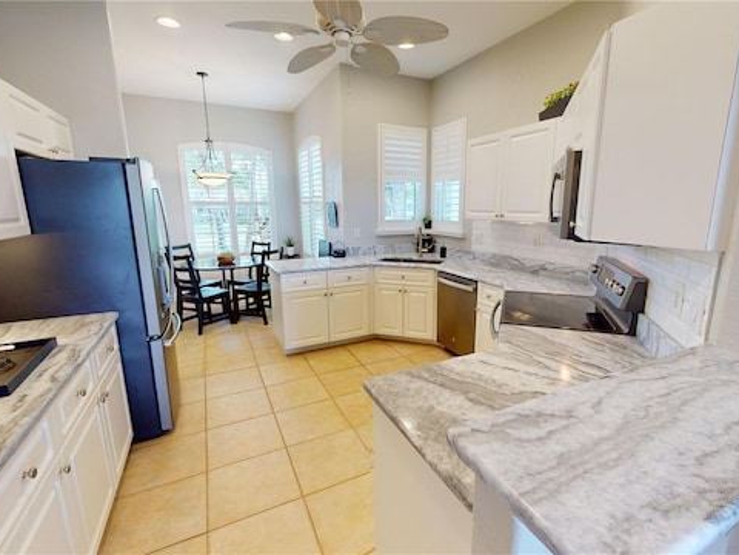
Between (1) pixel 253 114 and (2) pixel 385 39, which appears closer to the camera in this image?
(2) pixel 385 39

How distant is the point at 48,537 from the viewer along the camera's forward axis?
4.21ft

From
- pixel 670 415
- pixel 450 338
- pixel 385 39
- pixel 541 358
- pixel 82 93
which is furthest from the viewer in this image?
pixel 450 338

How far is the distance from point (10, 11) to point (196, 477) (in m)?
3.15

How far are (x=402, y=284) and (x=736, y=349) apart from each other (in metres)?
2.96

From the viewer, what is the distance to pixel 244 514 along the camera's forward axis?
6.32ft

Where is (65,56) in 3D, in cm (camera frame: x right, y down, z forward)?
(-205, -151, 266)

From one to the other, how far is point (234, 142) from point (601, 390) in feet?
20.0

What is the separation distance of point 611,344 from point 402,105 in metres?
3.47

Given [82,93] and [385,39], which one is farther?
[82,93]

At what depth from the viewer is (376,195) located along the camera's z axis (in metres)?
4.20

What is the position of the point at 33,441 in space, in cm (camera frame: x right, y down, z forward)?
(-104, 51, 123)

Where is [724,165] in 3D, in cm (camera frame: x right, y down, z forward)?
(100, -32, 95)

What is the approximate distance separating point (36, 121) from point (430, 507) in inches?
113

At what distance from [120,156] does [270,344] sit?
2234 mm

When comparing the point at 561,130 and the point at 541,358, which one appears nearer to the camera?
the point at 541,358

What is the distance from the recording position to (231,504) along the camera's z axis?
1.99m

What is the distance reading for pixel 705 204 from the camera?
99 centimetres

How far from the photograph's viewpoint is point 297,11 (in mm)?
2902

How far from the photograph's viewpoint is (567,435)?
0.59 metres

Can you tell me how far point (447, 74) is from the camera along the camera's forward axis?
4.00 metres

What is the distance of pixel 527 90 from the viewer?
10.1 ft

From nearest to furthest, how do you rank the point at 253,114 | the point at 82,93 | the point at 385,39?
the point at 385,39, the point at 82,93, the point at 253,114
